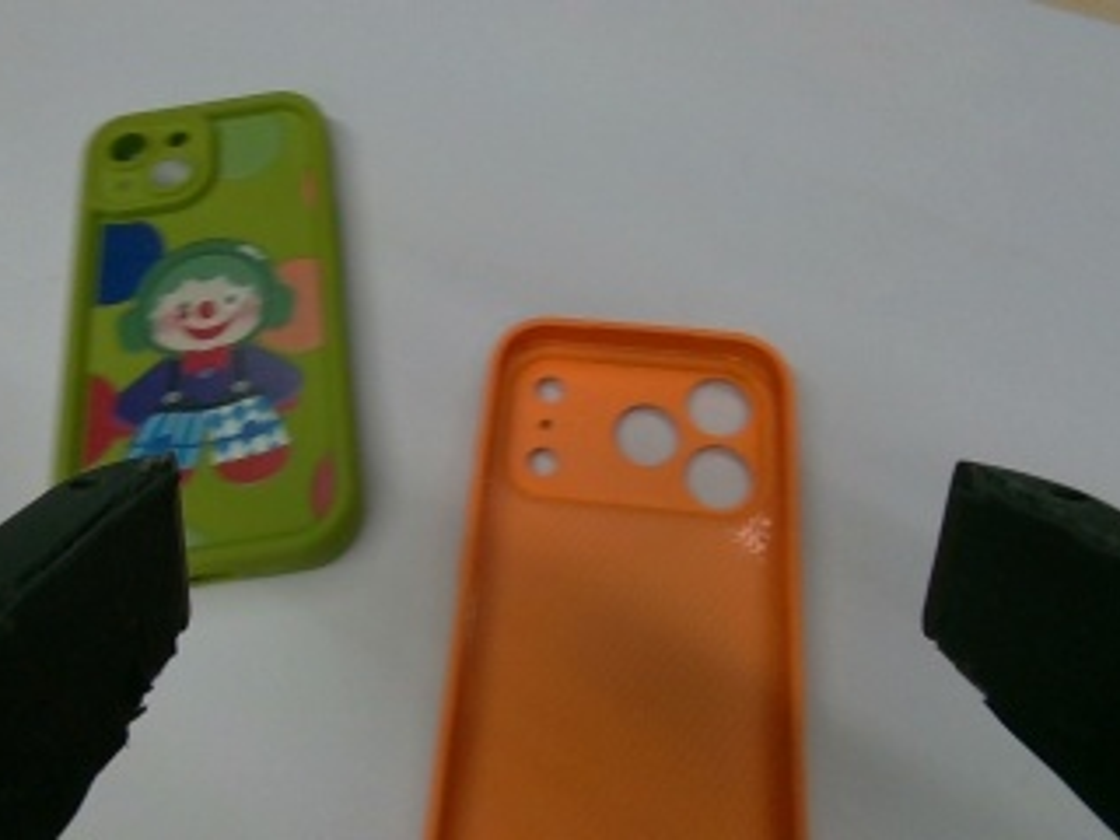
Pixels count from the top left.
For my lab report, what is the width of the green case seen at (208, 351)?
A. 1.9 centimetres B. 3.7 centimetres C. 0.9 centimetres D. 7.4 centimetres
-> D. 7.4 centimetres
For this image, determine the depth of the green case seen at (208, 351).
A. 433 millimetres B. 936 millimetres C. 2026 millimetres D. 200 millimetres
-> D. 200 millimetres
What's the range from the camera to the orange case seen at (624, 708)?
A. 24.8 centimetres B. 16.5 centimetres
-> B. 16.5 centimetres
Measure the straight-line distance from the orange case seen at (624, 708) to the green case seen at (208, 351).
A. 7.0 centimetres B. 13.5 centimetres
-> B. 13.5 centimetres
